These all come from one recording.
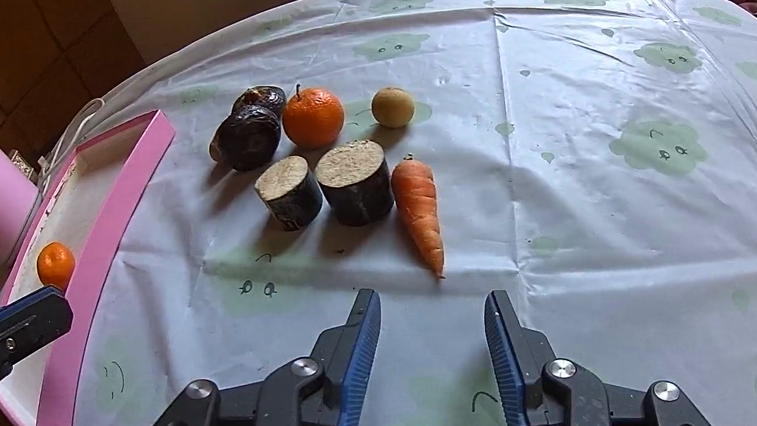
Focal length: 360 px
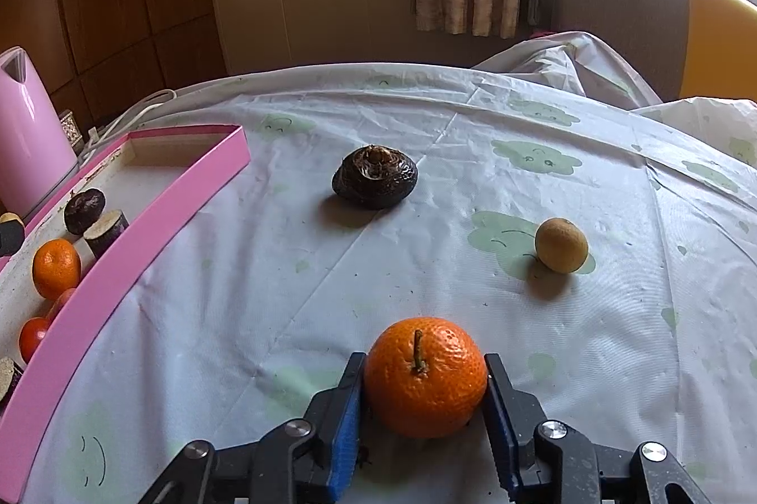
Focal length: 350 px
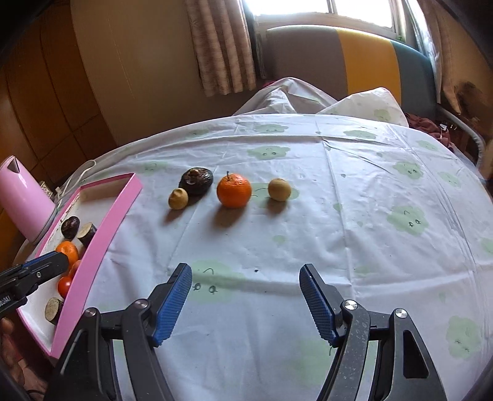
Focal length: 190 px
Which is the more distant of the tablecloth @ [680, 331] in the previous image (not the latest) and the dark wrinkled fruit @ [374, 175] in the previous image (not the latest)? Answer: dark wrinkled fruit
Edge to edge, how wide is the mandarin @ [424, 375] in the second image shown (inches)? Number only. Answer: 1.4
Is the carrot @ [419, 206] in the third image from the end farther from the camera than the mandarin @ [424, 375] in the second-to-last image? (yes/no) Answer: Yes.
